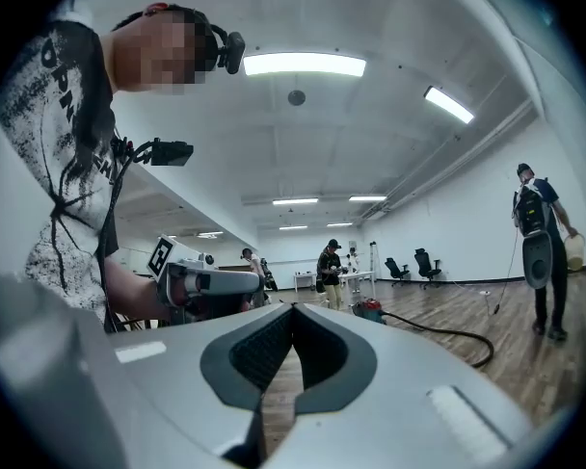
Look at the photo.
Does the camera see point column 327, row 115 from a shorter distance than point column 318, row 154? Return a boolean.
True
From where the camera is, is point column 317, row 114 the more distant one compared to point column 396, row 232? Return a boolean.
False
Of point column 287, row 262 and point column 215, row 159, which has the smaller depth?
Point column 215, row 159.
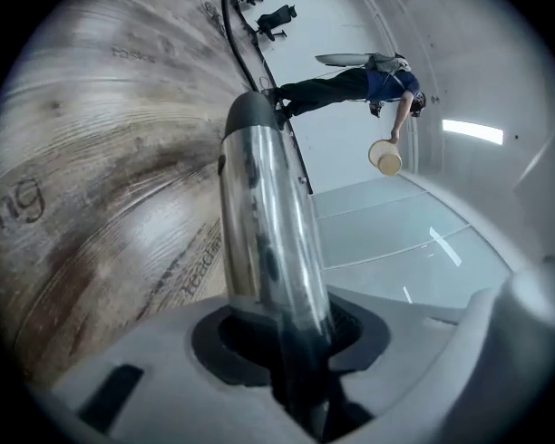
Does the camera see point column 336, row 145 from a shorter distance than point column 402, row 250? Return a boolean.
False
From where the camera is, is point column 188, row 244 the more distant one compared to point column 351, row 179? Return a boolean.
False
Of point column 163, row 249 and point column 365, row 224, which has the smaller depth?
Point column 163, row 249.
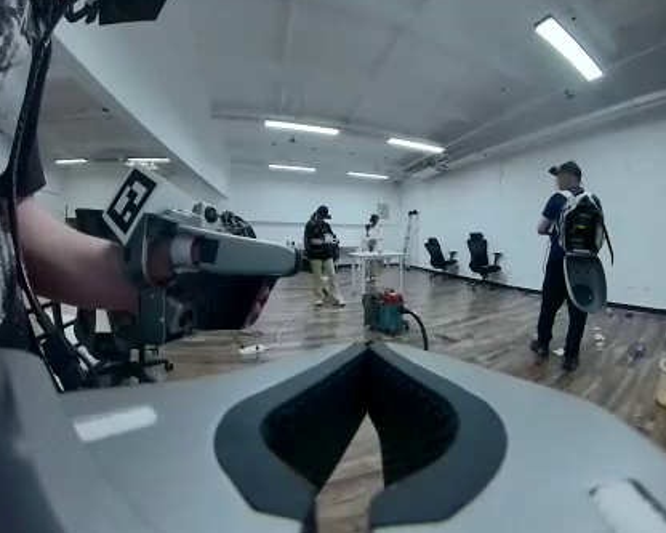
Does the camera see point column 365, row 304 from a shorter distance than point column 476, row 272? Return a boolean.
True
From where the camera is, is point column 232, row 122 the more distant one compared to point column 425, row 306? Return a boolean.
True
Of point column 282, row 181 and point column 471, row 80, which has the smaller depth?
Point column 471, row 80.
